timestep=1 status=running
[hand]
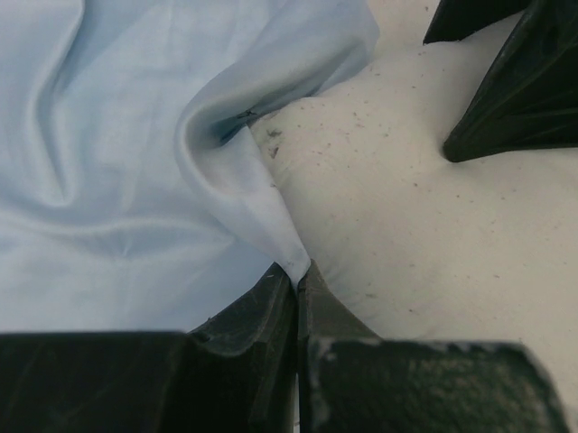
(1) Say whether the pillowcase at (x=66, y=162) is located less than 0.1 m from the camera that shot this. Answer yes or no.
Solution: no
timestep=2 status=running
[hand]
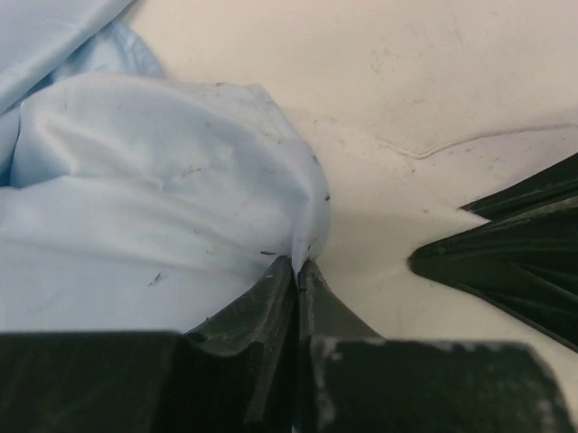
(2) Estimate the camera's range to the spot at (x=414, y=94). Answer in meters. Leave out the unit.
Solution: 0.374
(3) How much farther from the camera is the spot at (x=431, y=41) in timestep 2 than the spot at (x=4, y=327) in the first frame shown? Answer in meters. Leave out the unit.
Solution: 0.126
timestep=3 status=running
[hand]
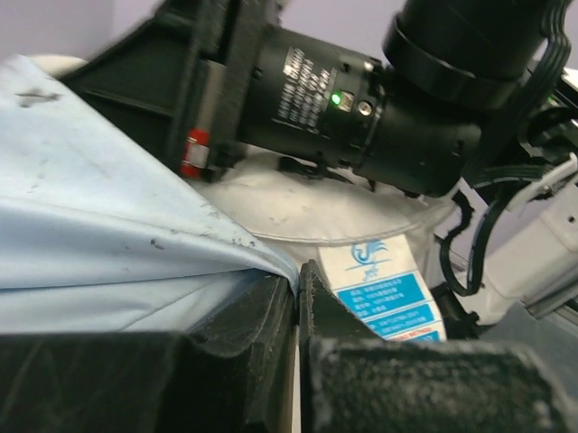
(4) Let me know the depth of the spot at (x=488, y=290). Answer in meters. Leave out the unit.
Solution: 0.457
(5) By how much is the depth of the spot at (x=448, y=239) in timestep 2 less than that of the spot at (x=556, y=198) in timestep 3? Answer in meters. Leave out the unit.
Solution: 0.260
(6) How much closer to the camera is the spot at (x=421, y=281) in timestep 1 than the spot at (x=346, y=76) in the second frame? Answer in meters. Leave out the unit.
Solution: 0.171
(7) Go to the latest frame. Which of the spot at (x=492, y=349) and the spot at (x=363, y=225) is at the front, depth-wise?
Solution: spot at (x=492, y=349)
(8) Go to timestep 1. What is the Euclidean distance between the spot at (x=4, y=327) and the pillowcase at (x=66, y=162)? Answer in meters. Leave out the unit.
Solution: 0.117
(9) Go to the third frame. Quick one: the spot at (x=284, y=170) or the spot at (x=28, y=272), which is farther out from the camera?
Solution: spot at (x=284, y=170)
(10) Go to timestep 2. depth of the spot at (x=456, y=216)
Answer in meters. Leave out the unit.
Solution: 0.154
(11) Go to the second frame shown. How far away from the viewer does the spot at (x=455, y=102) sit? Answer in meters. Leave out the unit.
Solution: 0.380
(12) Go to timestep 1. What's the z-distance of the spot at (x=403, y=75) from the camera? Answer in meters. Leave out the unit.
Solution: 0.226
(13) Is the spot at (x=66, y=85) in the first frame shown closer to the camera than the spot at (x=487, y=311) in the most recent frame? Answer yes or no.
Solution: yes
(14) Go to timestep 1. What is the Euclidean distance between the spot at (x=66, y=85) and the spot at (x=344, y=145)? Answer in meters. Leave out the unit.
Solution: 0.232
